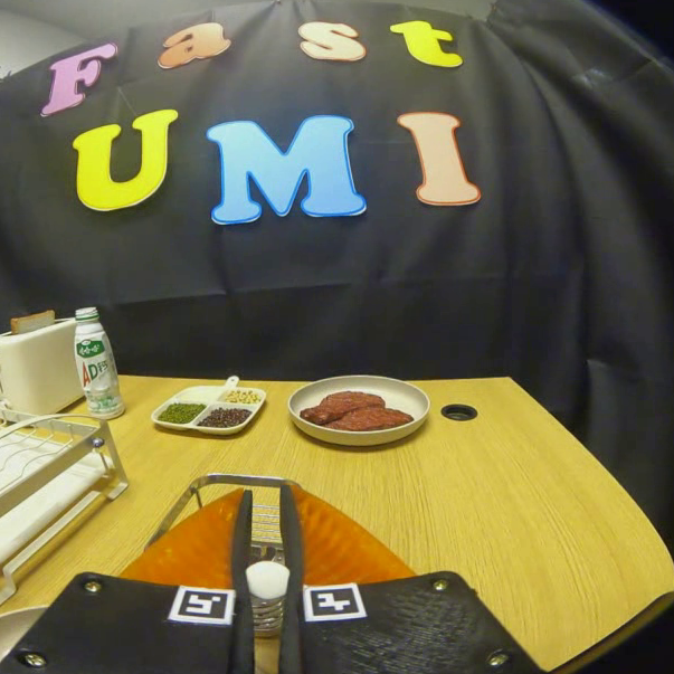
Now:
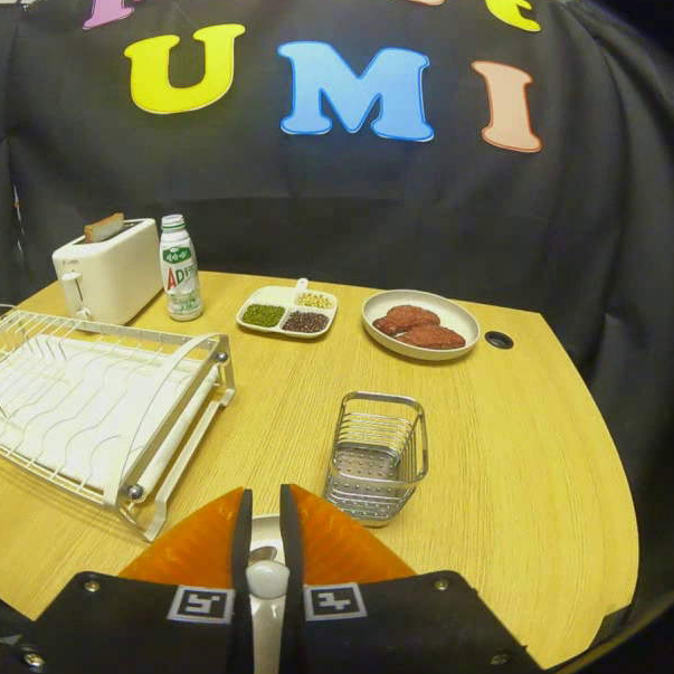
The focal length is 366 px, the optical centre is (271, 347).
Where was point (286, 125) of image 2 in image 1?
[217, 215]
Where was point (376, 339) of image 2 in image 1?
[302, 429]
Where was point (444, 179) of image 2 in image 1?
[383, 252]
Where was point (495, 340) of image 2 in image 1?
[455, 413]
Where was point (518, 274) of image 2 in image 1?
[481, 341]
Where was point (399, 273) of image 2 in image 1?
[349, 362]
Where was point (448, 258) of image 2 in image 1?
[401, 338]
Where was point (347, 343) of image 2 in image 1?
[269, 437]
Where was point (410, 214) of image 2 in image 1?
[352, 295]
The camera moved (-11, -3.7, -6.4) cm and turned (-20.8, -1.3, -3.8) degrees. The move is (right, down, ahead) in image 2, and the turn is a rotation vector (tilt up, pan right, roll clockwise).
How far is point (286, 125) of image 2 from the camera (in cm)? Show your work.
Same point in image 1: (217, 215)
Lens distortion: too large to triangulate
Depth by eye ≈ 66.6 cm
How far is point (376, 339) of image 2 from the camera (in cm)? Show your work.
Same point in image 1: (302, 429)
Lens distortion: too large to triangulate
Depth by eye ≈ 55.5 cm
